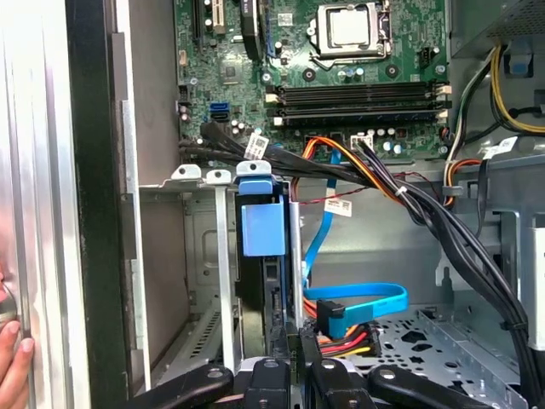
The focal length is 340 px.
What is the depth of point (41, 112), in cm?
33.0
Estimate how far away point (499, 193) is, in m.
0.23
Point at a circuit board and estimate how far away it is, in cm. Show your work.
Location: (216, 70)
Opposite edges: (178, 80), (445, 80)
Size in pixels = 445 - 178 = 267 px
Real size ≈ 24.0 cm
Depth = focal length × real size / size in pixels = 340 × 24.0 / 267 = 30.6 cm
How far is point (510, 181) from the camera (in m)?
0.22
